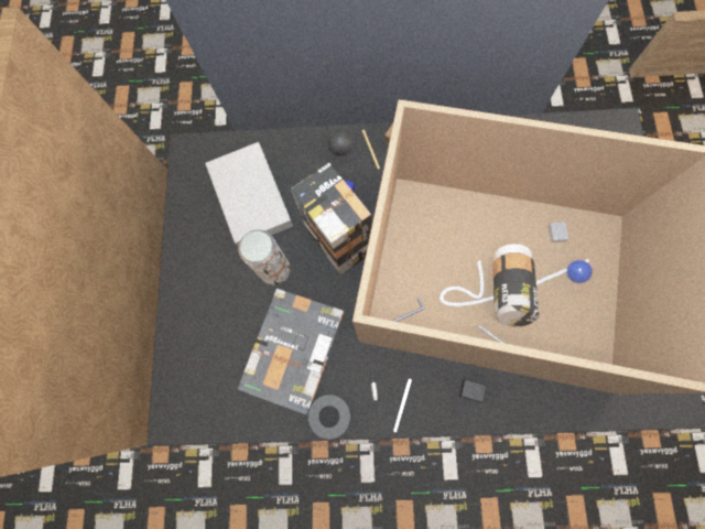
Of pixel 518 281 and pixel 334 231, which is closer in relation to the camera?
pixel 334 231

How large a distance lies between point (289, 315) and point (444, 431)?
30.1 centimetres

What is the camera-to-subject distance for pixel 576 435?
1433 mm

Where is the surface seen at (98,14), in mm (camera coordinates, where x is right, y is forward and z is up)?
(-1034, 1939, 1016)

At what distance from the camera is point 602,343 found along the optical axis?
74.6 cm

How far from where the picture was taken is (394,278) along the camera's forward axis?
78.9 cm

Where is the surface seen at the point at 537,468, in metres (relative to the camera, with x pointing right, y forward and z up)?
(0.548, 1.414, -0.607)

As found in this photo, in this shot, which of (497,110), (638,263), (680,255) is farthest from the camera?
(497,110)

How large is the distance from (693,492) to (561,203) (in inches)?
45.26

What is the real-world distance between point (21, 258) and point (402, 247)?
0.54m

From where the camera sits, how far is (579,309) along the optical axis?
2.498 ft

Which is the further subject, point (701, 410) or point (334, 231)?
point (701, 410)

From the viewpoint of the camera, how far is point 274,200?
2.647ft

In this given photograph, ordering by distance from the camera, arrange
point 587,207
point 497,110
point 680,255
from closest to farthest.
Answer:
point 680,255
point 587,207
point 497,110

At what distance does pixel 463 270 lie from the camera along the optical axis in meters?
0.79

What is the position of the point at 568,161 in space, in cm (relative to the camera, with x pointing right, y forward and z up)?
(30.6, 67.2, 14.5)

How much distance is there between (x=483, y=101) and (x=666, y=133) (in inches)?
33.92

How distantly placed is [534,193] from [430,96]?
0.57 meters

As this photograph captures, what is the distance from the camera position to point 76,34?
1.92 meters

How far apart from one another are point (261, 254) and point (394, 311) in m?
0.24

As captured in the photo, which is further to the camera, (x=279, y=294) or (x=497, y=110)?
(x=497, y=110)

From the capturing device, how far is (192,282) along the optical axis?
2.647ft

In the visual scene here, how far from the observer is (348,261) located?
2.476 feet
